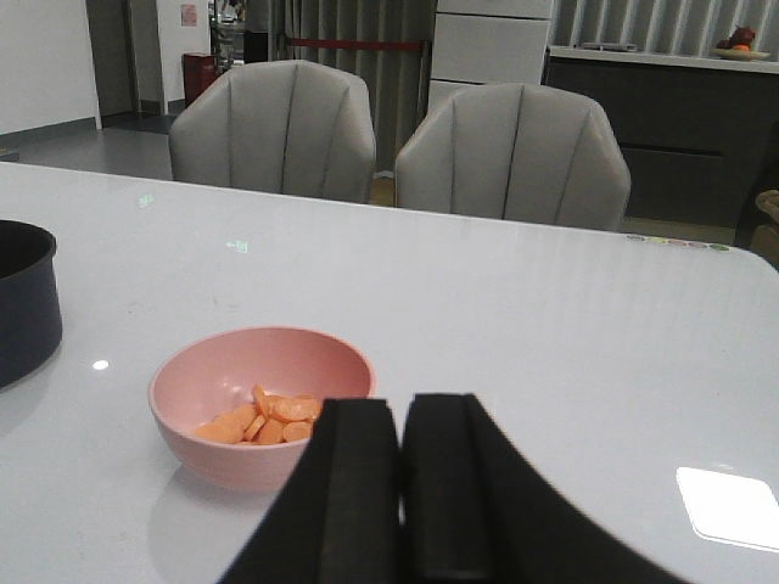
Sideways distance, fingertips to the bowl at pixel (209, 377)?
left: 0.127 m
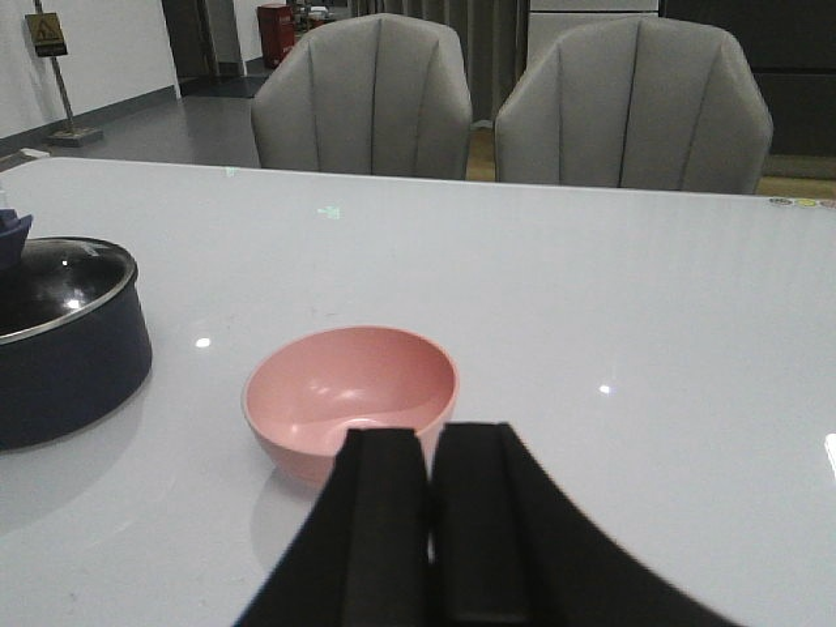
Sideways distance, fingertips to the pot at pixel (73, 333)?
left: 0.231 m
